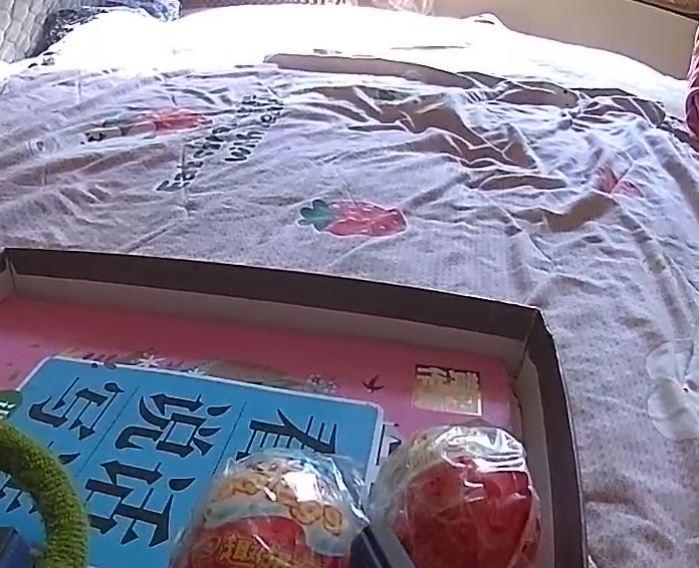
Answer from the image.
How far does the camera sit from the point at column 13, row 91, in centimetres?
68.6 cm
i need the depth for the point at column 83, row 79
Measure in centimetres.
73.9 cm
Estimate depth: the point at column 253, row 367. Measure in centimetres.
28.5 cm
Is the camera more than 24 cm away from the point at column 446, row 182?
yes
